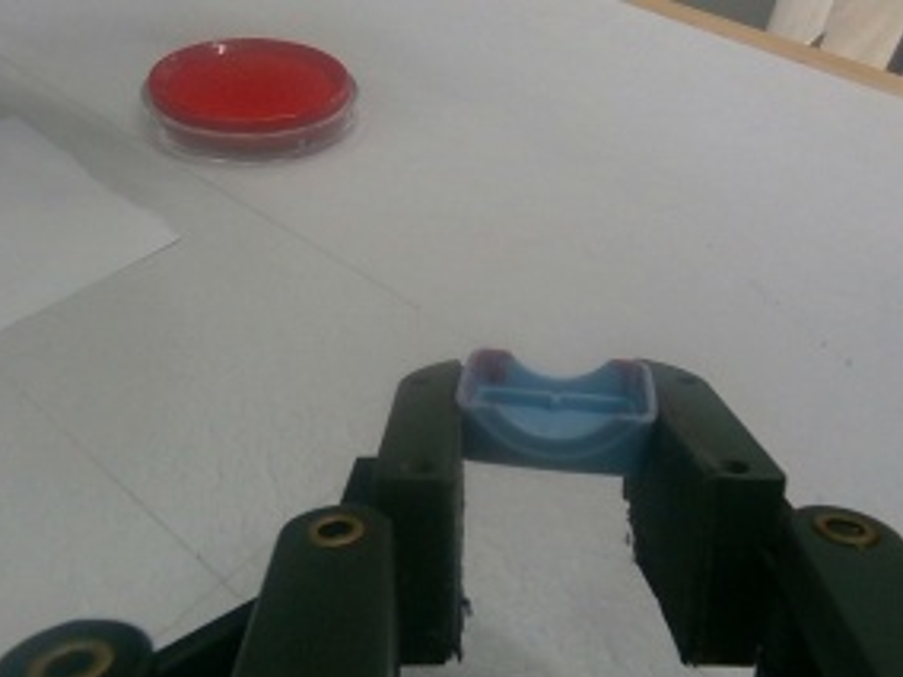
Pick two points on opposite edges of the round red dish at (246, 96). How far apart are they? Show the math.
Physical span ≈ 7.4 cm
Opposite edges: (147, 96), (354, 96)
Apparent span = 354 − 147 = 207 px
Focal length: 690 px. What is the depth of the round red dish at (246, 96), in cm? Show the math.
Depth = focal length × physical span / apparent span = 690 × 7.4 / 207 = 24.7 cm
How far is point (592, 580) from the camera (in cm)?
15.0
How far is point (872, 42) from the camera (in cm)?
218.8
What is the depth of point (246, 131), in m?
0.244
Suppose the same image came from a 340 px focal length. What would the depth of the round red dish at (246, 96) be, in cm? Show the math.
Depth = focal length × physical span / apparent span = 340 × 7.4 / 207 = 12.2 cm
